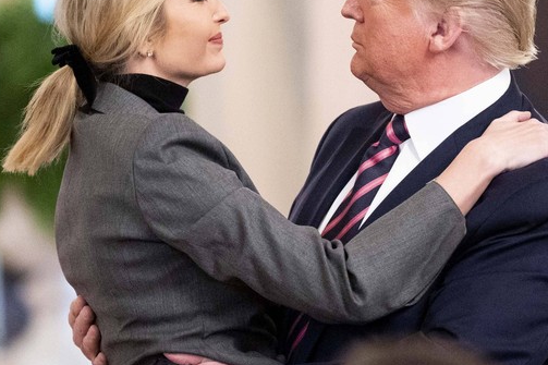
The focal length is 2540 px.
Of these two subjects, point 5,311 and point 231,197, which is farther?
point 5,311

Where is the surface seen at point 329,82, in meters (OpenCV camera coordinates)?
(0.26, -0.47, 11.92)

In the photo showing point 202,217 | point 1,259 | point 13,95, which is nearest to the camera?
point 202,217

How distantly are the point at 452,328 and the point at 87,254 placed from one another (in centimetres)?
68

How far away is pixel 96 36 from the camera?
4.56m

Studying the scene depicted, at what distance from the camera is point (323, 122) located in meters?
11.9

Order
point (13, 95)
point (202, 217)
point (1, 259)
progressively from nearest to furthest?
point (202, 217) → point (13, 95) → point (1, 259)

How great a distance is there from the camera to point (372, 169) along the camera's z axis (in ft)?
16.1

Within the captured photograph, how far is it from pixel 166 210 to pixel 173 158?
10cm

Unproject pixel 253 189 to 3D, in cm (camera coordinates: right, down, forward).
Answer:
(-4, 1, 454)

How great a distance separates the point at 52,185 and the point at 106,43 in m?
7.93

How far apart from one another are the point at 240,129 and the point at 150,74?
8.03 m

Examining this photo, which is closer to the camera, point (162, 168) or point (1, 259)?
point (162, 168)

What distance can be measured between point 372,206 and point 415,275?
17.9 inches

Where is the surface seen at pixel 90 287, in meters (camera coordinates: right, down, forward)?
(-0.33, 0.19, 4.58)

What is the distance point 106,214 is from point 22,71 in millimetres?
8026

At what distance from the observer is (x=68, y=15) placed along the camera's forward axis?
4.61 metres

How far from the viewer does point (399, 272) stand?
4245 millimetres

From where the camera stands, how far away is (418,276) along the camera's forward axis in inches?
170

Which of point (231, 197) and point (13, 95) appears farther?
point (13, 95)

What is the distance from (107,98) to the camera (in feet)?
15.0

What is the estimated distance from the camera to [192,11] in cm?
460

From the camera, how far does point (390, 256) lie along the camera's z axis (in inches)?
167
